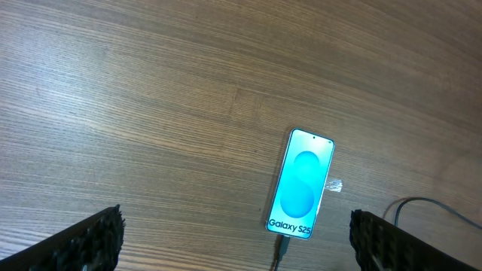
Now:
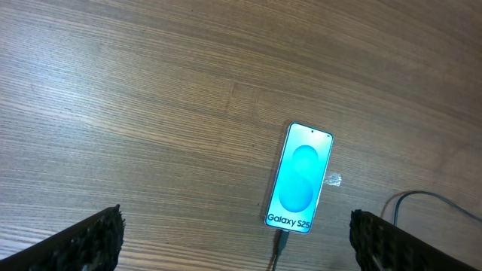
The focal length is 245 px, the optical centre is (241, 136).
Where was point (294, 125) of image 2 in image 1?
[295, 131]
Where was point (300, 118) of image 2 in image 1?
[302, 124]
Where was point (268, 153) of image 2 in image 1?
[270, 159]
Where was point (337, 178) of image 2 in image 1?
[338, 184]
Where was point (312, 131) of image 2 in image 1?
[313, 137]
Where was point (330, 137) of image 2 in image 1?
[331, 143]
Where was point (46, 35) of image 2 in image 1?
[52, 39]
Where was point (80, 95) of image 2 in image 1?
[85, 99]
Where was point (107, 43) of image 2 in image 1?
[112, 48]
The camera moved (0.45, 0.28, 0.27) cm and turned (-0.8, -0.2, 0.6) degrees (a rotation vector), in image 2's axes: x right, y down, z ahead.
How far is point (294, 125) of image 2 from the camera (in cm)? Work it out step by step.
In image 1: (295, 131)
Lens distortion: small
With the camera's turn undone = (295, 131) rotated by (0.8, 0.2, -0.6) degrees = (296, 127)
Parallax in x = 296 - 294 = 2 px, too small to triangulate
Depth ≈ 33.8 cm
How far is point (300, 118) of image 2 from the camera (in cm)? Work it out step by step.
In image 1: (302, 124)
Lens distortion: small
With the camera's turn undone = (302, 124) rotated by (0.8, 0.2, -0.6) degrees = (303, 120)
Parallax in x = 303 - 300 = 3 px, too small to triangulate
Depth ≈ 34.9 cm
